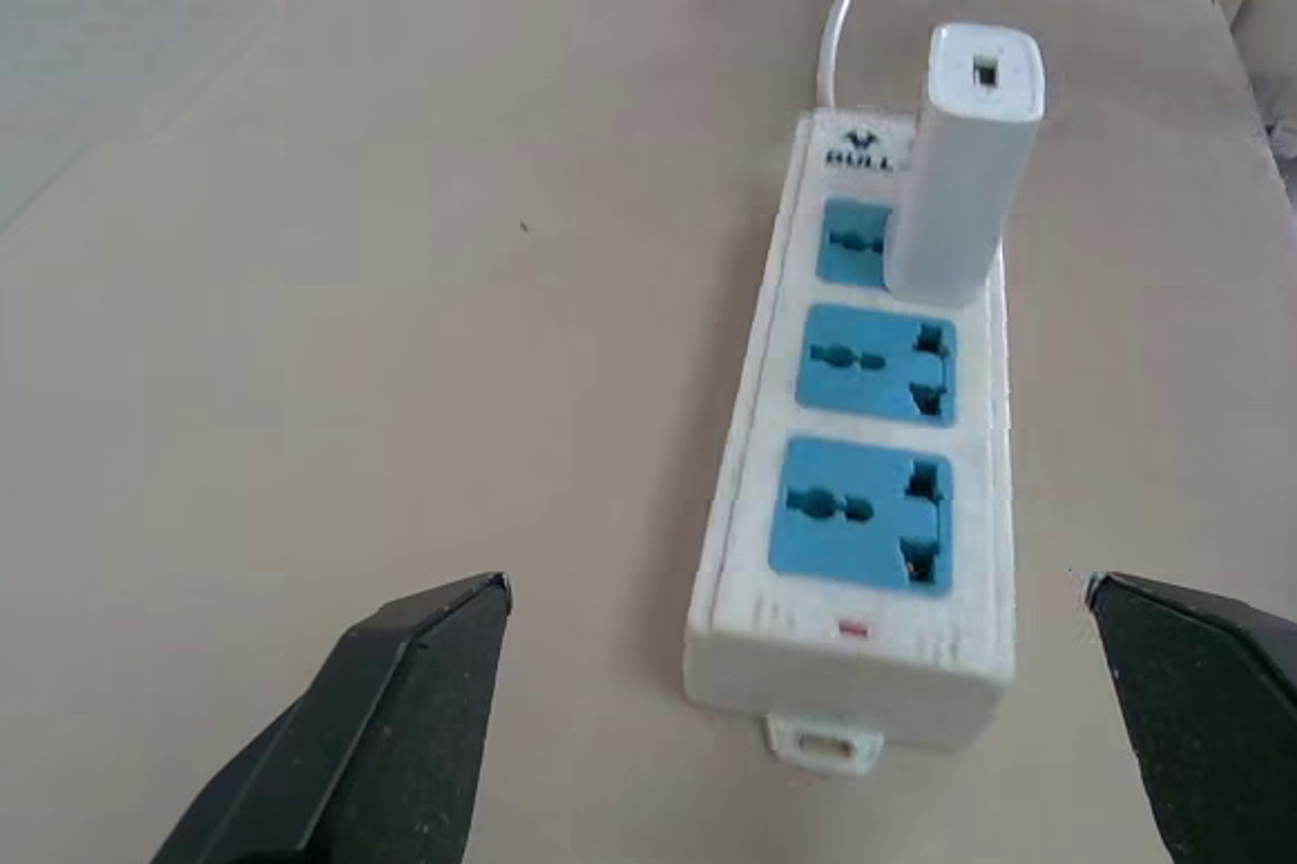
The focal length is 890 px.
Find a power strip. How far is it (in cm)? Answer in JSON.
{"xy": [869, 449], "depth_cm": 17.5}
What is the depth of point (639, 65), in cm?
32.8
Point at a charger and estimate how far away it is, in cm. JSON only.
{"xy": [965, 157], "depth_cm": 17.3}
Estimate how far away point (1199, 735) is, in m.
0.081
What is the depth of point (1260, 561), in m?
0.209
